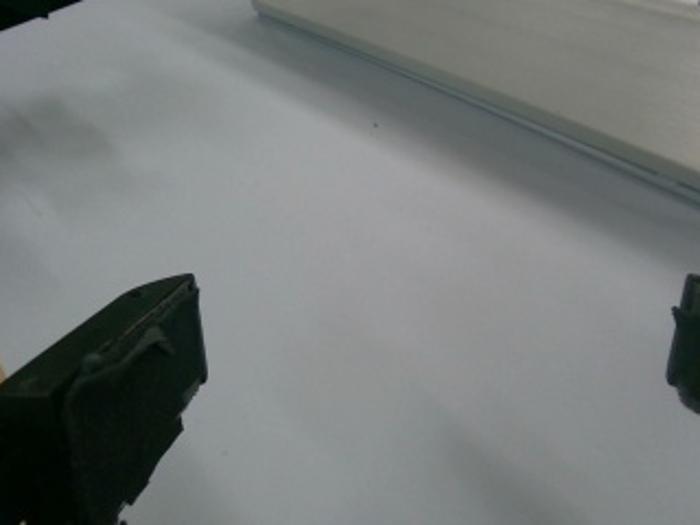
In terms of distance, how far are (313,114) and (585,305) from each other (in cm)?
19.3

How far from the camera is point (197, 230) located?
0.796 feet

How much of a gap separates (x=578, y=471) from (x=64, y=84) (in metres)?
0.411

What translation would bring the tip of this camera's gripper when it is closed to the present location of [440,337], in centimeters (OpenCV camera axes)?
(1.6, 2.1, 7.0)

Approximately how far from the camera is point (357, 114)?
11.22 inches

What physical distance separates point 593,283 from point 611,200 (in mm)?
51

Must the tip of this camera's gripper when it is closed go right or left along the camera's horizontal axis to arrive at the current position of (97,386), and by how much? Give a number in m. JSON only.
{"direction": "left", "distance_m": 0.051}

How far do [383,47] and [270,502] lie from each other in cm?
26.5

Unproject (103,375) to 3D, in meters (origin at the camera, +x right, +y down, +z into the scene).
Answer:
(-0.031, 0.015, 0.064)

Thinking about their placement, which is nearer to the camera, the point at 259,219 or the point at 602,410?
the point at 602,410

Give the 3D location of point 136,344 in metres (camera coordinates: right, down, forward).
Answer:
(-0.030, 0.012, 0.071)

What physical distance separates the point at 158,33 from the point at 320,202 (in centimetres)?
26.6

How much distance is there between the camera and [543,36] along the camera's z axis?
0.283 meters

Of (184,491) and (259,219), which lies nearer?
(184,491)

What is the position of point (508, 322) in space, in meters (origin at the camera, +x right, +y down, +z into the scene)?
(0.062, 0.023, 0.180)

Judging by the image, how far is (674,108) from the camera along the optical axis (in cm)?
22.1

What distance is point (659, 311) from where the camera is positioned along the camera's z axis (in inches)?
6.74

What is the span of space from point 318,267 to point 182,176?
11.1 centimetres

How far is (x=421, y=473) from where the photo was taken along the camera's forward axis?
0.151 metres

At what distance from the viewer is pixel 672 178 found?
0.201m

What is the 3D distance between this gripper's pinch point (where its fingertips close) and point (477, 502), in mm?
76

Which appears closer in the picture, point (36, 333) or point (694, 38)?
point (36, 333)

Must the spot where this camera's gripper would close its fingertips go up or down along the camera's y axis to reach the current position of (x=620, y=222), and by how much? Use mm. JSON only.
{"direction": "up", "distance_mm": 27}

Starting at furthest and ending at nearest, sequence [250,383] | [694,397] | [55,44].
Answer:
[55,44] → [250,383] → [694,397]

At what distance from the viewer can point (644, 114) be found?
0.221 meters

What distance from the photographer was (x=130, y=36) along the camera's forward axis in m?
0.409

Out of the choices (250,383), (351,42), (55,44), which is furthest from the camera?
(55,44)
